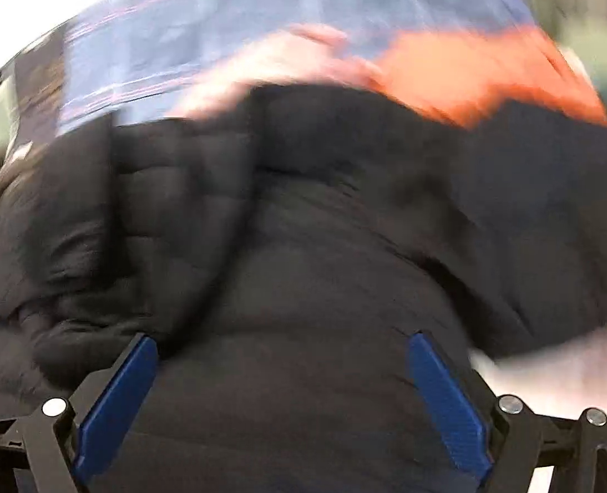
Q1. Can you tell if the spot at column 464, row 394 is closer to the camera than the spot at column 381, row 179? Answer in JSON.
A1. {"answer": true}

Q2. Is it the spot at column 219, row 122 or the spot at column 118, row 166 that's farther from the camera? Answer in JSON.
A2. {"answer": "spot at column 219, row 122"}

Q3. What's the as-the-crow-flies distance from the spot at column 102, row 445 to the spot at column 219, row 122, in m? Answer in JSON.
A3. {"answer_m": 0.283}

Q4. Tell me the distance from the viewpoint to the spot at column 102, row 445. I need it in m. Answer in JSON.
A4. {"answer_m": 0.064}

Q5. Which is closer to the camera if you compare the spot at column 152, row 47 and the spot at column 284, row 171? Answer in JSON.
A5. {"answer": "spot at column 284, row 171"}

